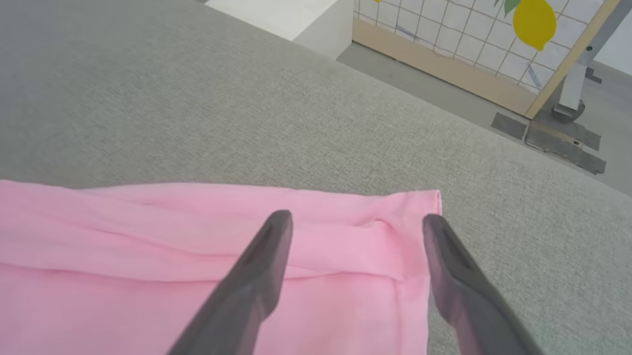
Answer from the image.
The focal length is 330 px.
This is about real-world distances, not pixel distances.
Pixel (68,20) and pixel (399,182) are 33.6 centimetres apart.
Looking through the camera, pixel (474,21) is about 63.3 centimetres away.
From the viewpoint of this photo, pixel (395,132) is 25.3 centimetres away.
Along the camera's viewing axis, pixel (399,182) is 22.3 centimetres out.
Depth comparison of pixel (68,20) and pixel (336,225): the farther is pixel (68,20).
The camera depth at pixel (311,246) is 17.7 centimetres.
